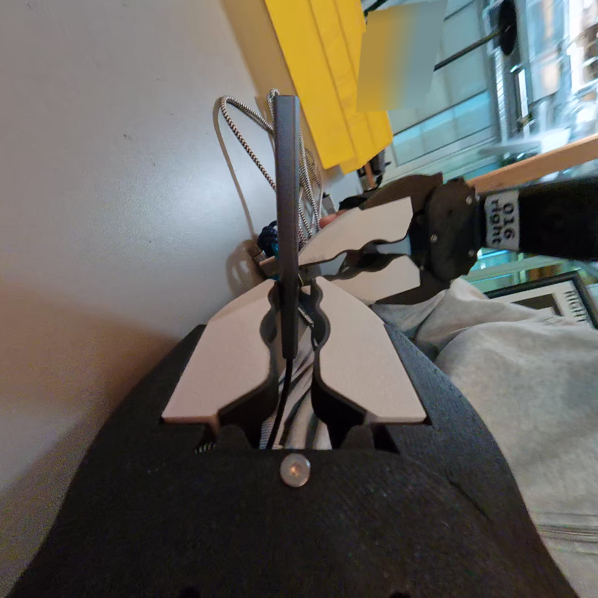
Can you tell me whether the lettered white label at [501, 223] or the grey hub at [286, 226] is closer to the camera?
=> the grey hub
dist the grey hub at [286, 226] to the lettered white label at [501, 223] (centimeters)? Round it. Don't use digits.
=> sixteen centimetres
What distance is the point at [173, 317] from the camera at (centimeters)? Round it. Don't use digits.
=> eleven centimetres
